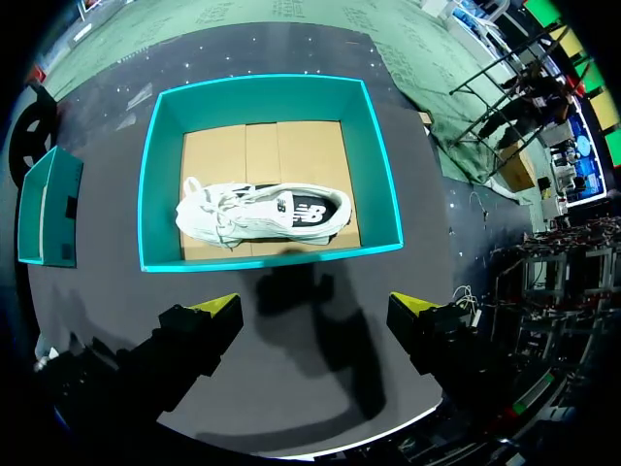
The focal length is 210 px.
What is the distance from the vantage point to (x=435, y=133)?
1516 millimetres

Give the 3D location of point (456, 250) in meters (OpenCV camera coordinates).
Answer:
(1.169, 0.226, 1.401)

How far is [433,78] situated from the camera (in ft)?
5.636

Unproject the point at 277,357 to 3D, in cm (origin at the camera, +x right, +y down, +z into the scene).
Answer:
(-7.6, 26.7, 34.3)

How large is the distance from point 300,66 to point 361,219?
1653 mm

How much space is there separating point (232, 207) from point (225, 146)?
17.0 cm

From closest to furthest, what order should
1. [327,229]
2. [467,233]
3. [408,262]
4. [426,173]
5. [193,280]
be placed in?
1. [327,229]
2. [193,280]
3. [408,262]
4. [426,173]
5. [467,233]

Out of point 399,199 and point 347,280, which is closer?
point 347,280

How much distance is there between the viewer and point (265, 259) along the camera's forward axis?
0.235 m

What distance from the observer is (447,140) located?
60.73 inches

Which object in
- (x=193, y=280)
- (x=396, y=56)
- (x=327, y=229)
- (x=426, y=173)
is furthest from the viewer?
(x=396, y=56)

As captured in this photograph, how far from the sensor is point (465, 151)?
62.31 inches

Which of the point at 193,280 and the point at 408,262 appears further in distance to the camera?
the point at 408,262

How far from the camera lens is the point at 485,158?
1.666m

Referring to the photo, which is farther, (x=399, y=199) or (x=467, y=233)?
(x=467, y=233)

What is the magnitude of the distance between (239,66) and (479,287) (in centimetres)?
287.0

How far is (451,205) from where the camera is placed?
144.7 cm

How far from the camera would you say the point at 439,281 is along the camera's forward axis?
1.446 ft

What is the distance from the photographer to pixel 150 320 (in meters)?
0.295

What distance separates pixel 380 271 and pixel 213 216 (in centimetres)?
33.5

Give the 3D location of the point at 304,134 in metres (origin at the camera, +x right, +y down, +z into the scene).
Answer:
(-0.023, -0.190, 0.409)

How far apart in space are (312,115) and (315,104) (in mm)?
36

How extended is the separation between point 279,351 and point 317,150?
1.367 feet
